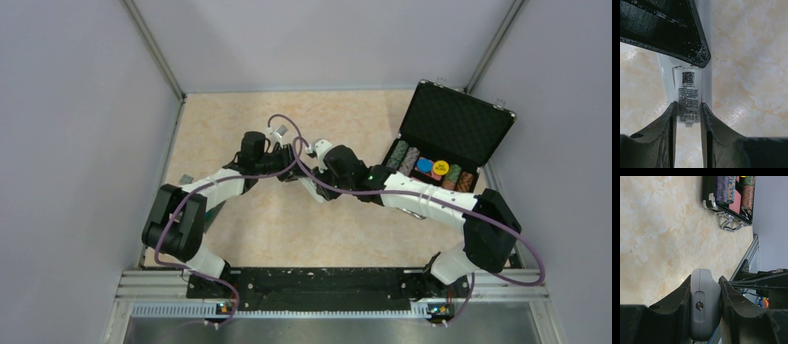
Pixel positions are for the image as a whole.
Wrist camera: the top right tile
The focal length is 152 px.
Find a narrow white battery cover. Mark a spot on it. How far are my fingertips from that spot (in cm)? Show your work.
Where the fingertips would meet: at (689, 106), depth ~ 14.9 cm
Narrow white battery cover: at (688, 94), depth ~ 14.4 cm
Forward = object depth - fingertip depth = 14.4 - 14.9 = -0.5 cm
Right of the fingertips ~ -0.1 cm
Down from the fingertips ~ -1.1 cm
Distance = sqrt(forward**2 + right**2 + down**2) = sqrt((-0.5)**2 + (-0.1)**2 + (-1.1)**2) = 1.2 cm
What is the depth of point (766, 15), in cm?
24.2
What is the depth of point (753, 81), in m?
0.25
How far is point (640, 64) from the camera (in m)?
0.27
